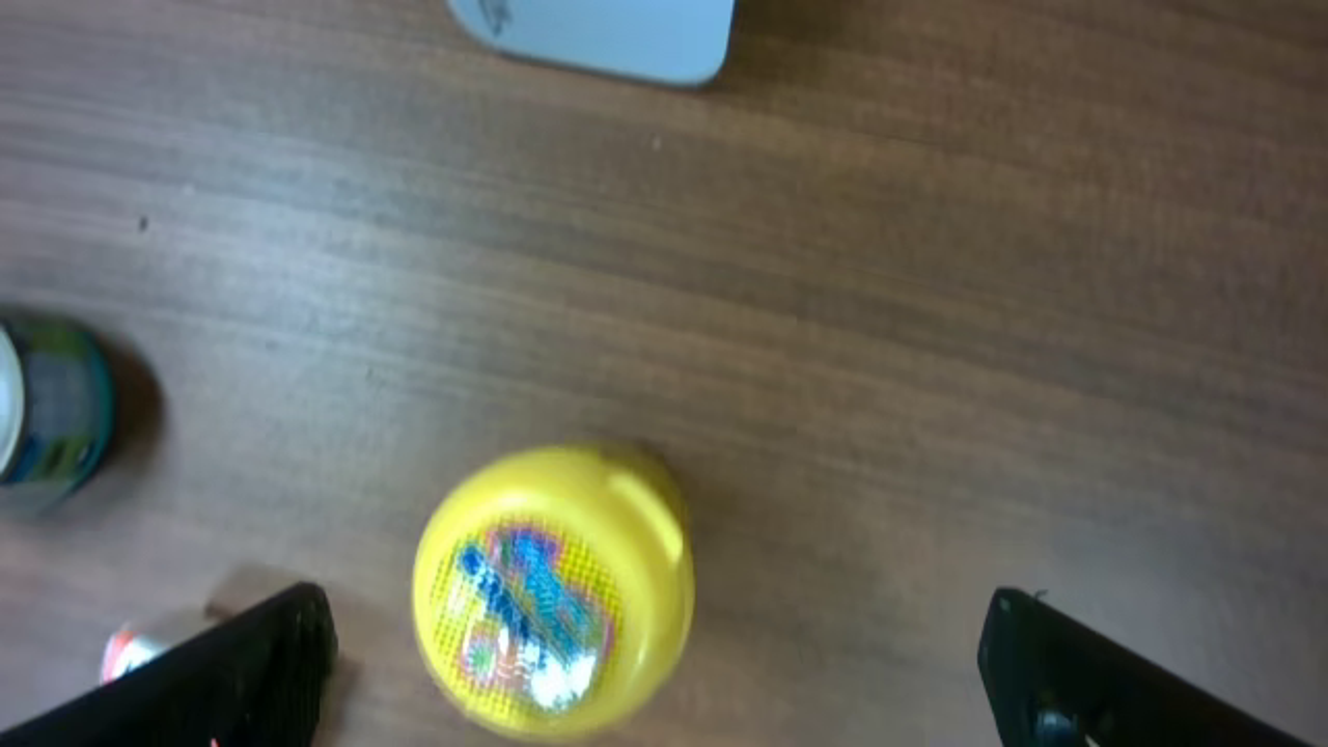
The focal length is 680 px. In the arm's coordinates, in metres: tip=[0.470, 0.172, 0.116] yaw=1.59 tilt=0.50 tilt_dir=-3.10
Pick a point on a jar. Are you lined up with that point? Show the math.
Jar: at (552, 590)
Spot straight below the gripper: (659, 569)
Error right in the picture ~ -0.020 m
Error up in the picture ~ -0.004 m
Picture right, in the arm's axes = (cos(yaw), sin(yaw)) = (cos(1.59), sin(1.59)) = (-0.019, 1.000)
Picture up, in the arm's axes = (-sin(yaw), cos(yaw)) = (-1.000, -0.019)
Move = error right * picture right + error up * picture up = -0.020 * (-0.019, 1.000) + (-0.004) * (-1.000, -0.019) = (0.004, -0.020) m
New position = tip + move = (0.470, 0.172) + (0.004, -0.020) = (0.474, 0.152) m
Length of the move = sqrt(0.004**2 + (-0.020)**2) = 0.02040 m
Lined up (within 0.02 m)? 0.02040 >= 0.02, so no
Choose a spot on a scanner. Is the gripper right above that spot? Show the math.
Scanner: at (602, 30)
Spot straight below the gripper: (659, 569)
Error right in the picture ~ -0.018 m
Error up in the picture ~ 0.143 m
Picture right, in the arm's axes = (cos(yaw), sin(yaw)) = (cos(1.59), sin(1.59)) = (-0.019, 1.000)
Picture up, in the arm's axes = (-sin(yaw), cos(yaw)) = (-1.000, -0.019)
Move = error right * picture right + error up * picture up = -0.018 * (-0.019, 1.000) + 0.143 * (-1.000, -0.019) = (-0.143, -0.021) m
New position = tip + move = (0.470, 0.172) + (-0.143, -0.021) = (0.327, 0.151) m
Length of the move = sqrt((-0.143)**2 + (-0.021)**2) = 0.145 m
Lined up (within 0.02 m)? 0.145 >= 0.02, so no
